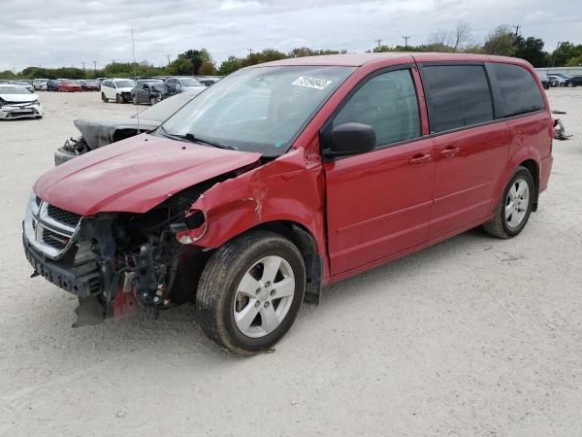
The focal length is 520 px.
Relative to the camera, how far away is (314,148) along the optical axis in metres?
3.36

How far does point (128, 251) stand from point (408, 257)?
272 centimetres

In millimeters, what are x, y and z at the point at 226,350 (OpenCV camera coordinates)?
(-385, 785, 3128)

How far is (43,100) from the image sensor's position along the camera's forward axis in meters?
38.3

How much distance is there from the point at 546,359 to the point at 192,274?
2210 millimetres

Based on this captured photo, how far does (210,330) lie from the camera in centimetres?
304

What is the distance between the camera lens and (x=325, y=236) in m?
3.49

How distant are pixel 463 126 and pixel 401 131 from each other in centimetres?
80

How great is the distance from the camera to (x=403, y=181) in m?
3.85

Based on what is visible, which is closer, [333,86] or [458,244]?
[333,86]

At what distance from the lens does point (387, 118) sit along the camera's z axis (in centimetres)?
381

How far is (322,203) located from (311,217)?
129mm

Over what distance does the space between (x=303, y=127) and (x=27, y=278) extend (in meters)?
2.79

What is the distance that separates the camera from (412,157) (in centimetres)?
387

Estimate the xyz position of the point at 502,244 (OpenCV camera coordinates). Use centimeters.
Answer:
(213, 26, 520)

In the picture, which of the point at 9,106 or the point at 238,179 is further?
the point at 9,106

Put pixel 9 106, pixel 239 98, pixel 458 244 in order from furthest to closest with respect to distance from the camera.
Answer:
pixel 9 106 → pixel 458 244 → pixel 239 98

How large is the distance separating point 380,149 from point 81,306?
221 cm

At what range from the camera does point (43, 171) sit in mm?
9332

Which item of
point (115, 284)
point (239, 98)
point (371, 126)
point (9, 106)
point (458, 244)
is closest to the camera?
point (115, 284)

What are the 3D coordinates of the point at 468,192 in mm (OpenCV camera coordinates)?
(1559, -225, 4537)

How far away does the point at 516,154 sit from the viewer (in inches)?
197

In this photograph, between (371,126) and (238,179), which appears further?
(371,126)
